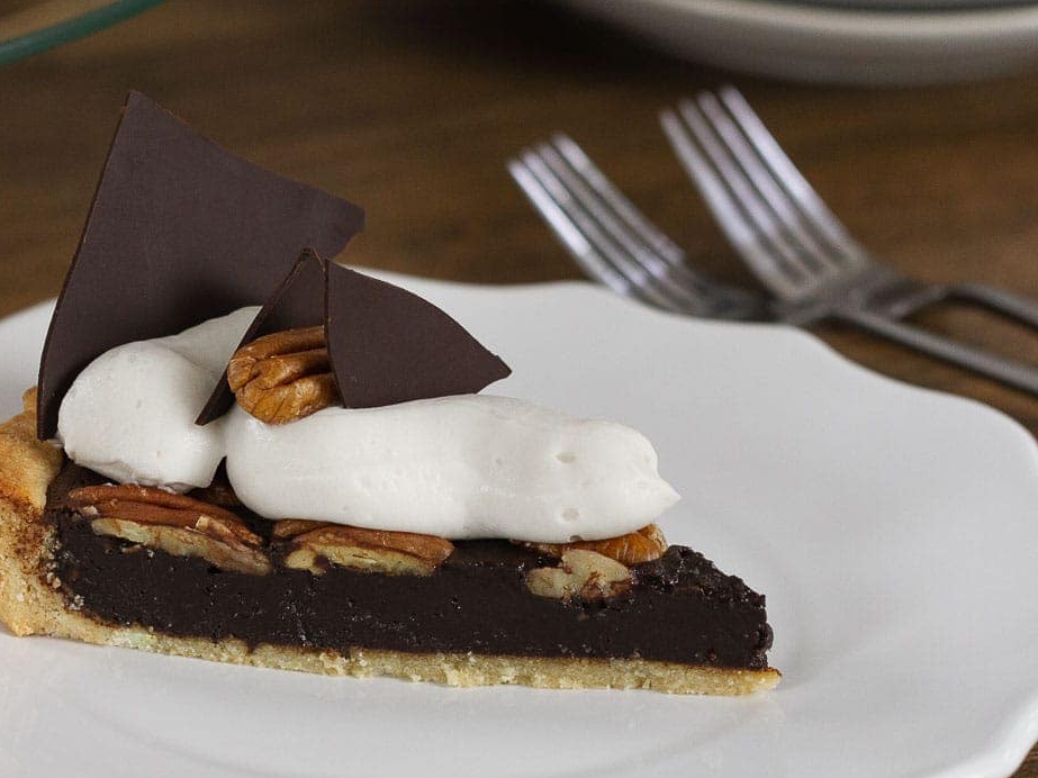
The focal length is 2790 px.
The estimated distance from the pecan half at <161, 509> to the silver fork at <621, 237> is 0.153 m.
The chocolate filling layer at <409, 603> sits 0.401 m from the camera.
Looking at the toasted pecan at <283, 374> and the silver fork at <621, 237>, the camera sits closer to the toasted pecan.
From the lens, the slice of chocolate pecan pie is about 0.392 m away.
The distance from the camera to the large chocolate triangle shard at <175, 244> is 0.422 m.
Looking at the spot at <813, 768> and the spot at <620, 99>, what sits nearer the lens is the spot at <813, 768>.
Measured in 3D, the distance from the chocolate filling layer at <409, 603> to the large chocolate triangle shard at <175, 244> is 0.066 m.
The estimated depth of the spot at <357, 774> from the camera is 0.370 m.
